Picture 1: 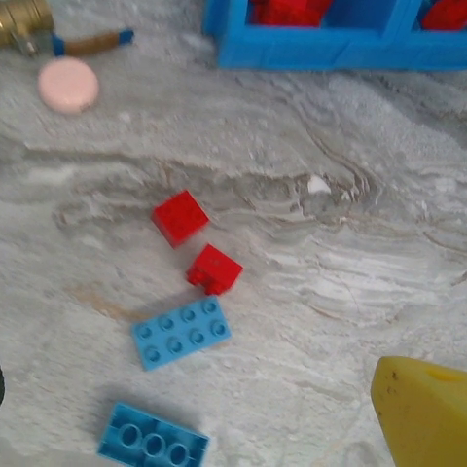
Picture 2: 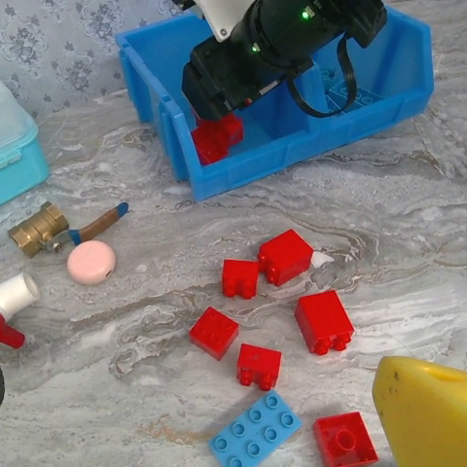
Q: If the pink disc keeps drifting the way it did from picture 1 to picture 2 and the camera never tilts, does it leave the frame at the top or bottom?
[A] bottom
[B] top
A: [A]
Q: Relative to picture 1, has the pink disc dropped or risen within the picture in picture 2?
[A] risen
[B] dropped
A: [B]
